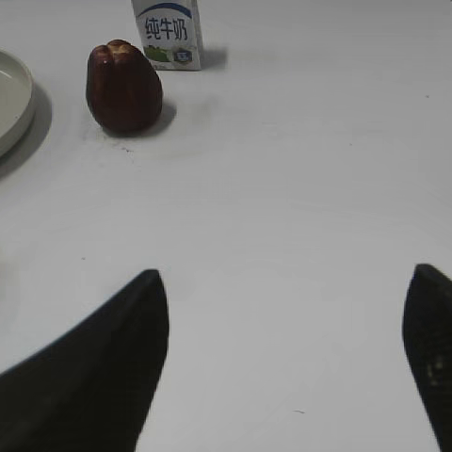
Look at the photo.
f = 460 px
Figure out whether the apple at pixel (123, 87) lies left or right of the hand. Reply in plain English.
Relative to my fingers, the apple at pixel (123, 87) is on my left.
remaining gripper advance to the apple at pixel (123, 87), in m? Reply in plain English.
Counting only the direction the gripper points, the apple at pixel (123, 87) is ahead of the jaw tips by 0.344 metres.
